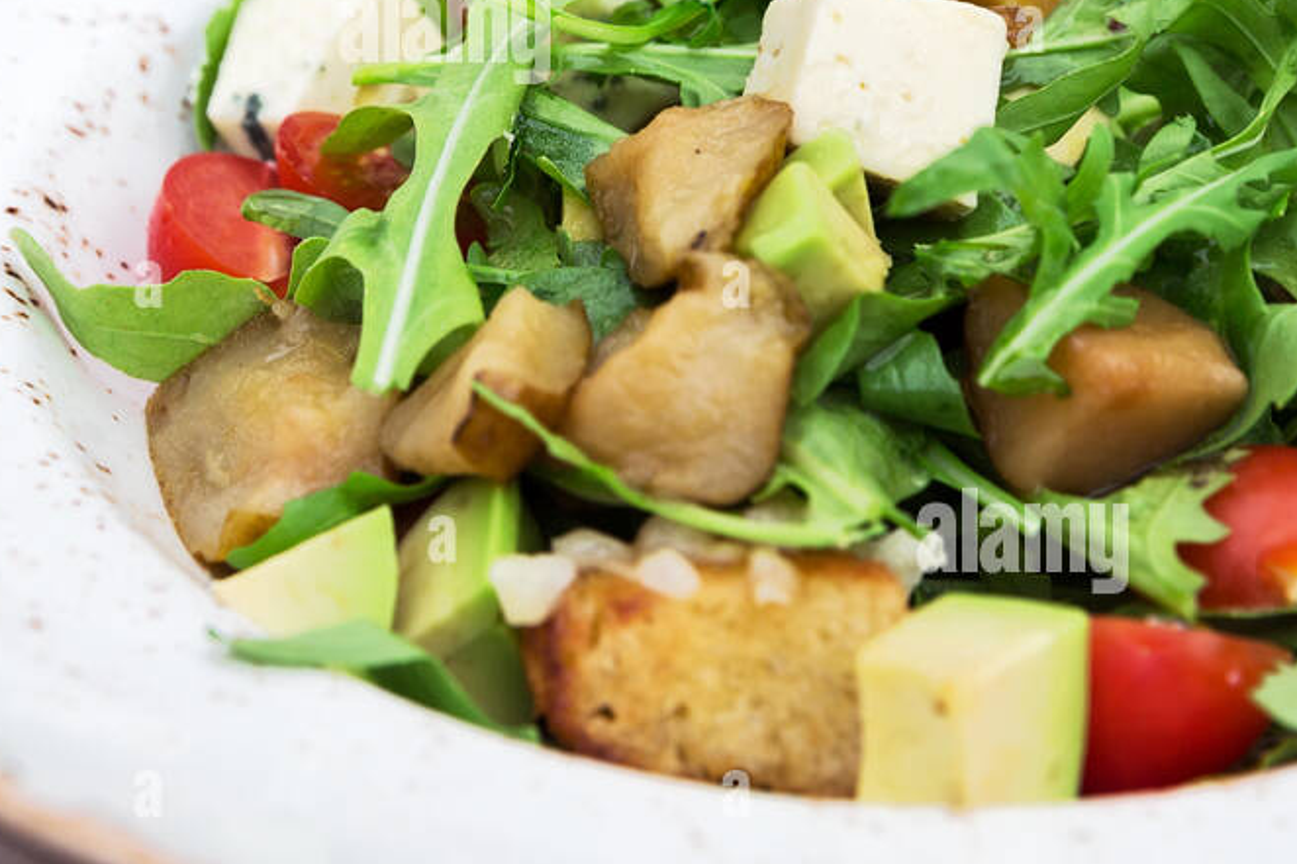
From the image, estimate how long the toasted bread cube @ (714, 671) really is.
Lengthwise, the toasted bread cube @ (714, 671) comes in at around 0.036 metres.
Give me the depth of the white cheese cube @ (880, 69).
The white cheese cube @ (880, 69) is at a depth of 0.382 metres.
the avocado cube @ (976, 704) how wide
The avocado cube @ (976, 704) is approximately 0.020 metres in width.
